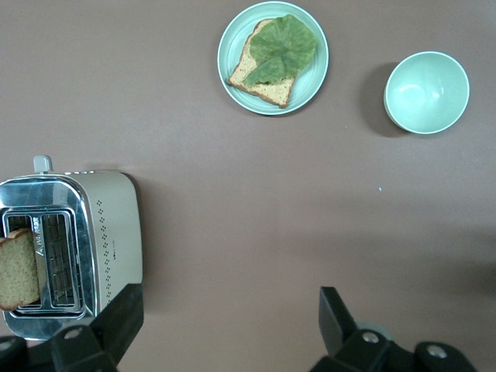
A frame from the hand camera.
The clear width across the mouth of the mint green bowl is 12.5cm.
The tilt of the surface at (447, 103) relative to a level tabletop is 44 degrees.
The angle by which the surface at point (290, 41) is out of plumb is 86 degrees.
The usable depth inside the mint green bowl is 3.9cm.
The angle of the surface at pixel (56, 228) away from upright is 61 degrees.
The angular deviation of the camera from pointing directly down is 6 degrees.
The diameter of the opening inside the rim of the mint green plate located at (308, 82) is 18.8cm.
